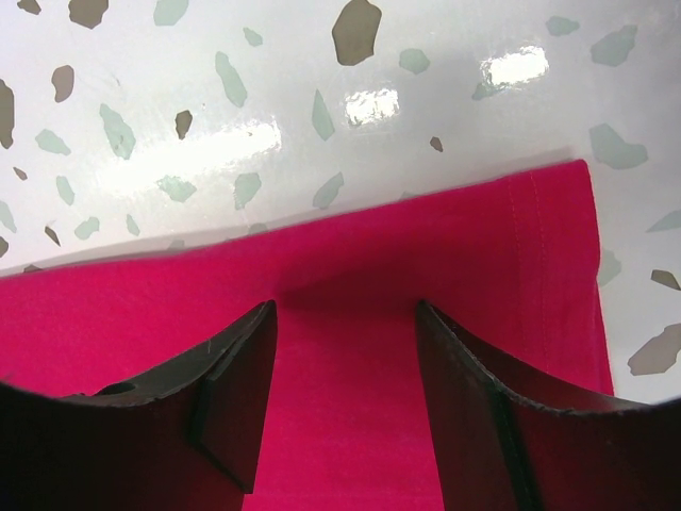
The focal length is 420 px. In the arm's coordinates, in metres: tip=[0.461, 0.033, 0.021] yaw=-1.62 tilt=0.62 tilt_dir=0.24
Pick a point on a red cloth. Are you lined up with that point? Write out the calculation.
Red cloth: at (502, 252)
Going straight down, the gripper lands at: (348, 306)
Offset right in the image ≈ 0.052 m
Offset up in the image ≈ 0.024 m
Image right, in the arm's axes = (cos(yaw), sin(yaw)) = (cos(-1.62), sin(-1.62)) = (-0.049, -0.999)
Image up, in the arm's axes = (-sin(yaw), cos(yaw)) = (0.999, -0.049)
Move = offset right · image right + offset up · image up = 0.052 · (-0.049, -0.999) + 0.024 · (0.999, -0.049) = (0.021, -0.053) m
Target = tip + move = (0.461, 0.033) + (0.021, -0.053) = (0.482, -0.020) m
Length of the move = √(0.021² + (-0.053)²) = 0.057 m
Lined up (within 0.02 m)? 0.057 ≥ 0.02, so no
